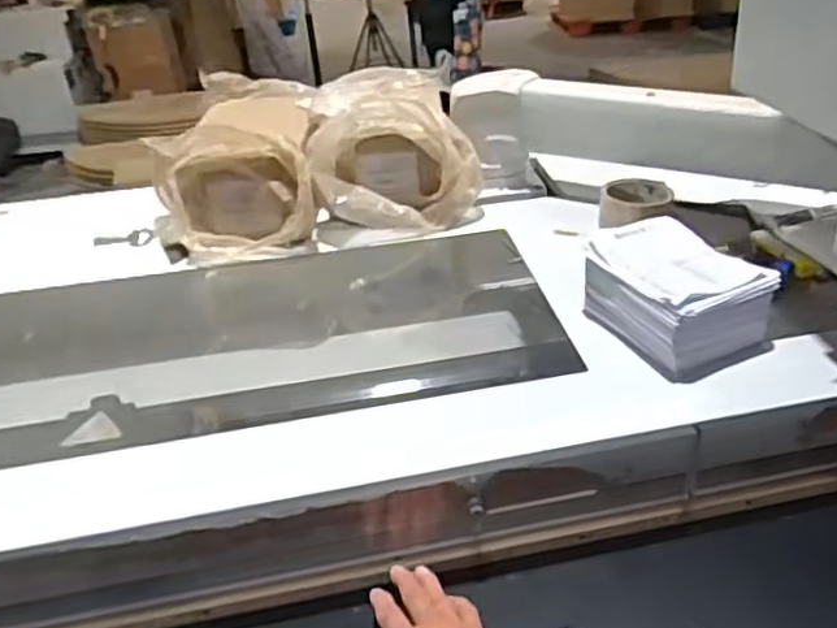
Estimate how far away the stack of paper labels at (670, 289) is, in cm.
75.4
